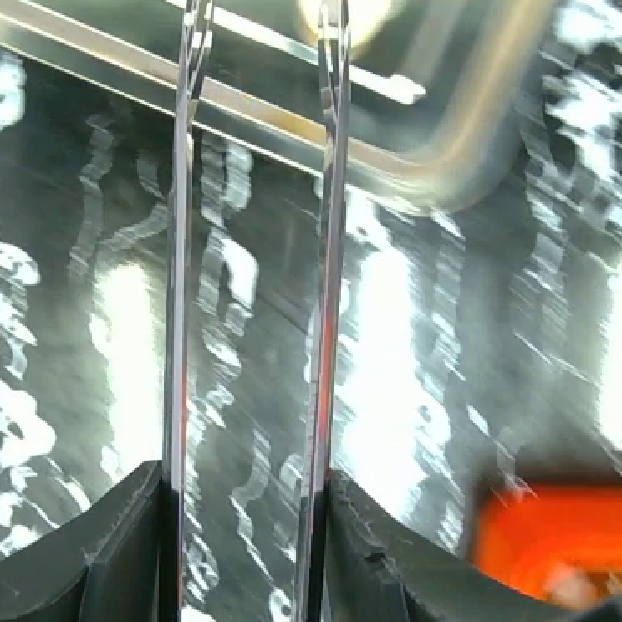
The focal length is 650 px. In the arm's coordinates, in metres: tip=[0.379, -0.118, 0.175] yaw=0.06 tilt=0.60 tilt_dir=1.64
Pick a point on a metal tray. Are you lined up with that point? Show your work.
Metal tray: pixel (443, 57)
Spot straight below the gripper: (251, 348)
Gap right in the image ≈ 0.078 m
Gap up in the image ≈ 0.124 m
Image right, in the arm's axes = (cos(yaw), sin(yaw)) = (cos(0.06), sin(0.06)) = (0.998, 0.060)
Image up, in the arm's axes = (-sin(yaw), cos(yaw)) = (-0.060, 0.998)
Move = gap right × image right + gap up × image up = 0.078 × (0.998, 0.060) + 0.124 × (-0.060, 0.998) = (0.070, 0.128) m
Target = tip + move = (0.379, -0.118) + (0.070, 0.128) = (0.449, 0.010) m
Distance to move = √(0.070² + 0.128²) = 0.146 m
Lined up (within 0.02 m)? 0.146 ≥ 0.02, so no
